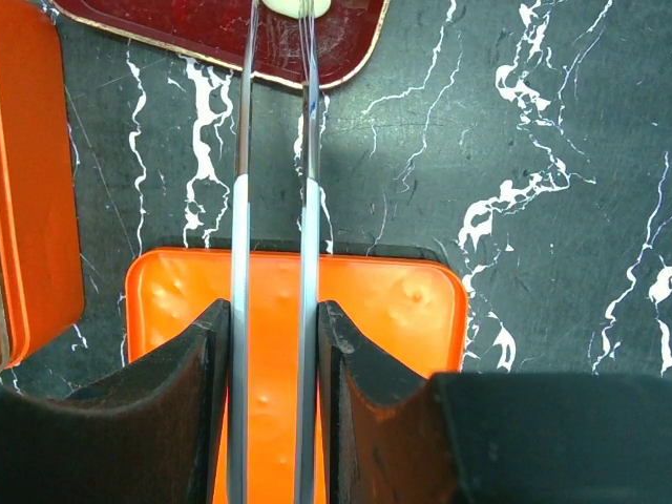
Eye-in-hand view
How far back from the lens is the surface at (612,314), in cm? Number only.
26.3

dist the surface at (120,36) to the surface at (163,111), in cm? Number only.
4.3

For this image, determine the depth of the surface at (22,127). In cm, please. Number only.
20.0

